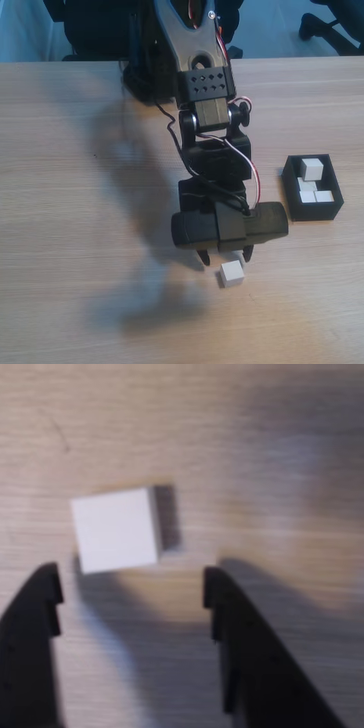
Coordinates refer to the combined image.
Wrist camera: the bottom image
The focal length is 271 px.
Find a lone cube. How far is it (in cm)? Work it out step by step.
Position in the image: (115, 529)
Edge pixels: (111, 492), (122, 568)
Span in the image = sqrt((122 - 111)^2 + (568 - 492)^2) = 77 px
True span: about 3.3 cm
Depth = focal length * true span / span in the image = 271 * 3.3 / 77 = 11.6 cm
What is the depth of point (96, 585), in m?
0.14
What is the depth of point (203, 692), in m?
0.14
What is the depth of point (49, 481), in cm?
13.6
